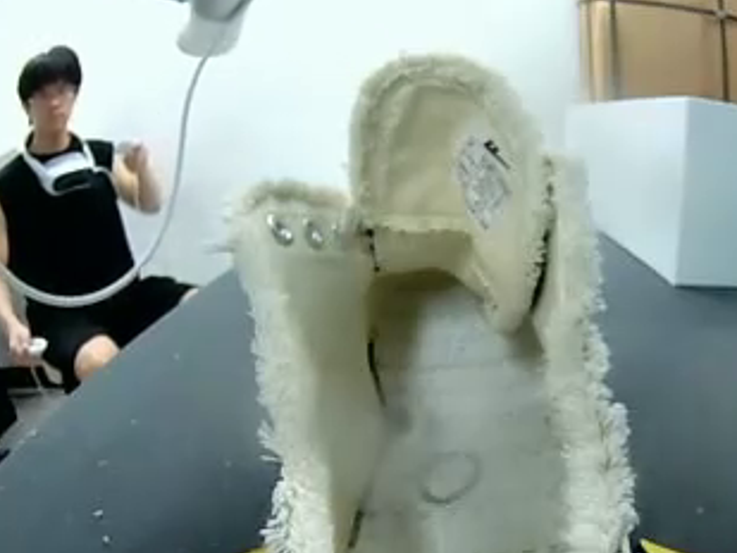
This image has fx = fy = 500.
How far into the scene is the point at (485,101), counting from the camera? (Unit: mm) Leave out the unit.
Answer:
145
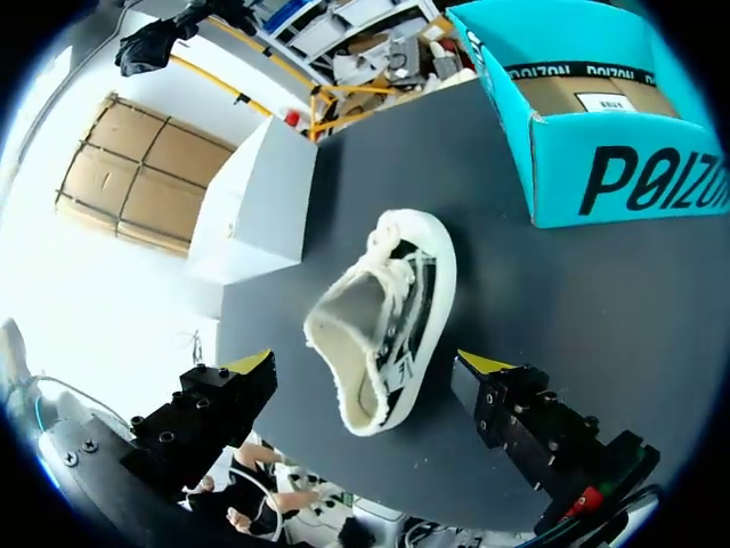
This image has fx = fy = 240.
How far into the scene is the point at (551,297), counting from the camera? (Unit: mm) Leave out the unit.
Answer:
187
